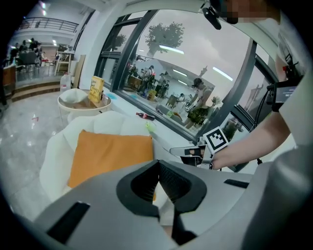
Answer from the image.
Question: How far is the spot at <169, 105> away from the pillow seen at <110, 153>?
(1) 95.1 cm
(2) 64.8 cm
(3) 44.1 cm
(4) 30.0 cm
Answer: 1

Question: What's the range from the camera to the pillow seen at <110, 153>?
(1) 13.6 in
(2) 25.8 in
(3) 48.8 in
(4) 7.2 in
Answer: 1

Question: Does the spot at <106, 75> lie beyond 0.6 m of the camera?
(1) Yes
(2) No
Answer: 1

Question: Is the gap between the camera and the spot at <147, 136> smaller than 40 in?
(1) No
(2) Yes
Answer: 2

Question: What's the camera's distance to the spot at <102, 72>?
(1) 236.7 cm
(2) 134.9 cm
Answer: 2

